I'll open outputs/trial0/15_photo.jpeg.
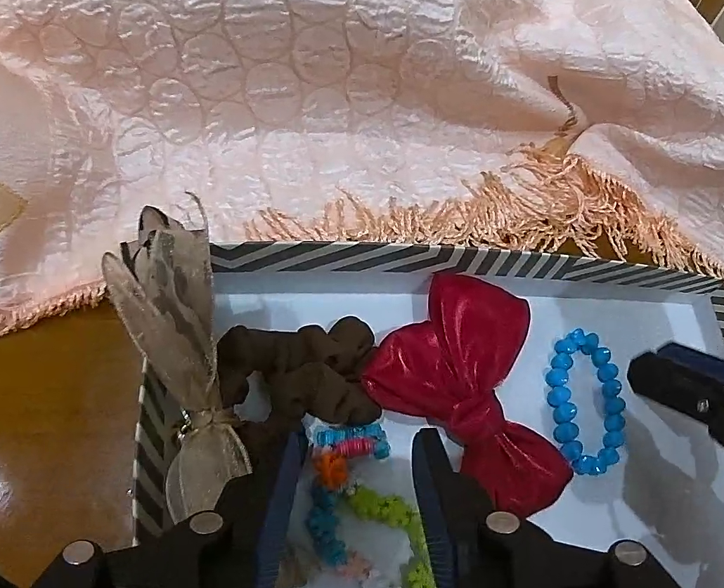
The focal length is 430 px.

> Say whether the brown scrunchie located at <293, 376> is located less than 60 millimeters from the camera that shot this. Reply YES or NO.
NO.
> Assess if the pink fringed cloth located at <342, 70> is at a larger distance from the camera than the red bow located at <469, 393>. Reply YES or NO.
YES.
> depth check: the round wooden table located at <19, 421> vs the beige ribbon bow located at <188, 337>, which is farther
The round wooden table.
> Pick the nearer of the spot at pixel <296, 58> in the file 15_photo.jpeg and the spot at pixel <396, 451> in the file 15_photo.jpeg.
The spot at pixel <396, 451> in the file 15_photo.jpeg.
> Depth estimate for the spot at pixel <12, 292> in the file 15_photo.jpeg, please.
About 157 millimeters.
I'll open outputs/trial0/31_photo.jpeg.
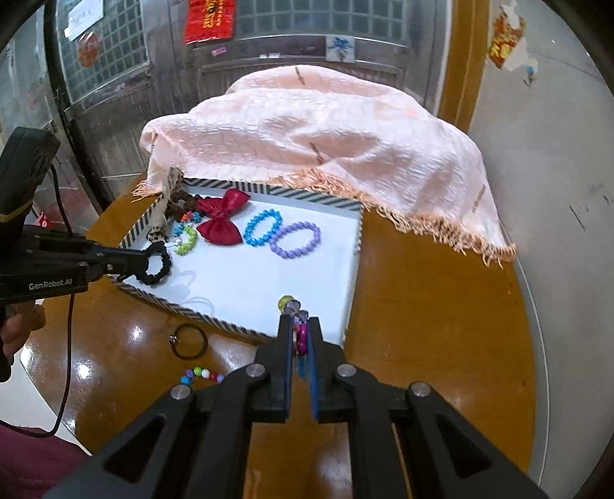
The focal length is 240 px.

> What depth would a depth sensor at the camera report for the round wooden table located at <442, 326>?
About 255 millimeters.
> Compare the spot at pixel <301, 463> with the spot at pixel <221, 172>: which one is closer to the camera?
The spot at pixel <301, 463>.
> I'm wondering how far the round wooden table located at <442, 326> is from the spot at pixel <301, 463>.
About 224 millimeters.
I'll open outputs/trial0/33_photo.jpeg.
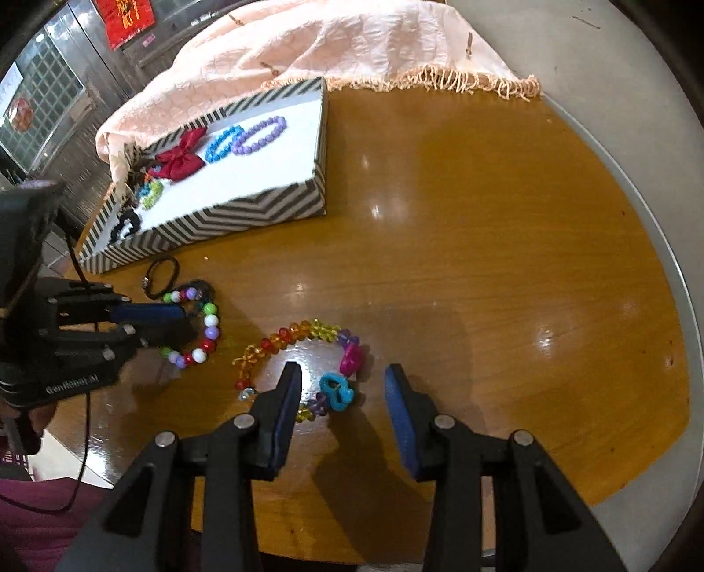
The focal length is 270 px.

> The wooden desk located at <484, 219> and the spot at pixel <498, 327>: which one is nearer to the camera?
The spot at pixel <498, 327>.
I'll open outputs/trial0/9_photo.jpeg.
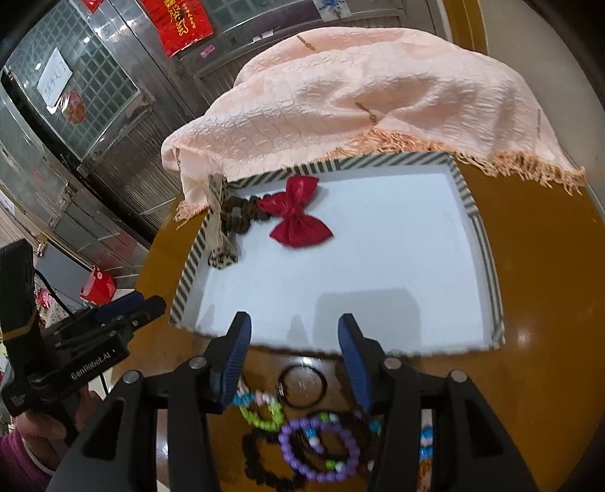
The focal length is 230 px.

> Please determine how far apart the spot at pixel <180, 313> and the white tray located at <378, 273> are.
About 228 millimeters.
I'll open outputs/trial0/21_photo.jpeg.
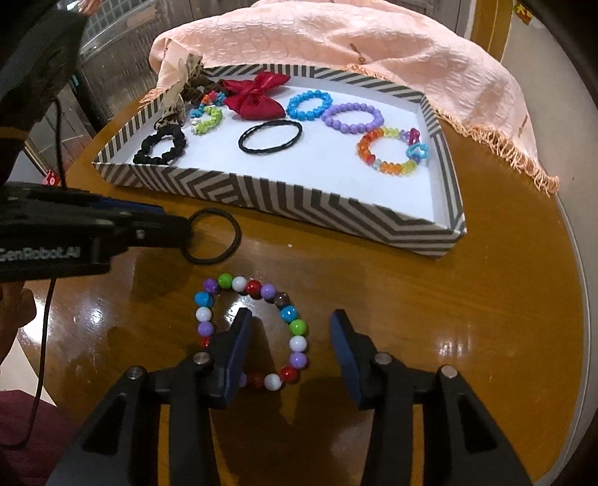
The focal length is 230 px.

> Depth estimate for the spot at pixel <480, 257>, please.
About 139 millimeters.
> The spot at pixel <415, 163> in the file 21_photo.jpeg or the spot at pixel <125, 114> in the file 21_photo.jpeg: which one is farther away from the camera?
The spot at pixel <125, 114> in the file 21_photo.jpeg.
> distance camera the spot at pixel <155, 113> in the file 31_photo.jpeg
About 684 millimeters.
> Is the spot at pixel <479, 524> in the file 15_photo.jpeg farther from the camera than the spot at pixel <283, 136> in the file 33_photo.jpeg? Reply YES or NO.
NO.
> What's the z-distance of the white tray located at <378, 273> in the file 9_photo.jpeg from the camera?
About 215 millimeters.
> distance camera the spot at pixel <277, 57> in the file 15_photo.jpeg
About 190 millimeters.
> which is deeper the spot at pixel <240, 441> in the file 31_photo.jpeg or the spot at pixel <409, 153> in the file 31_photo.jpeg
The spot at pixel <409, 153> in the file 31_photo.jpeg.
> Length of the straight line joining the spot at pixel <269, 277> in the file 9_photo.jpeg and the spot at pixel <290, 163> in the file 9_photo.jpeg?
About 204 millimeters.
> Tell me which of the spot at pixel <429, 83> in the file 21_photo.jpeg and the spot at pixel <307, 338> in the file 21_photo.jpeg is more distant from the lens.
The spot at pixel <429, 83> in the file 21_photo.jpeg.
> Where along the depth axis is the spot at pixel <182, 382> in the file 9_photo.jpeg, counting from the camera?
About 64 millimeters.
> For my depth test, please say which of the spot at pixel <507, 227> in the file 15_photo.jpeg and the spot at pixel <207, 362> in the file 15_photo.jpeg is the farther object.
The spot at pixel <507, 227> in the file 15_photo.jpeg.
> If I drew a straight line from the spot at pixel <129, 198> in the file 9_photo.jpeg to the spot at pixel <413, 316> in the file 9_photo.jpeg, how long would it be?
About 1374 millimeters.
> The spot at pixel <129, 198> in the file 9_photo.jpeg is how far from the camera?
About 1025 millimeters.
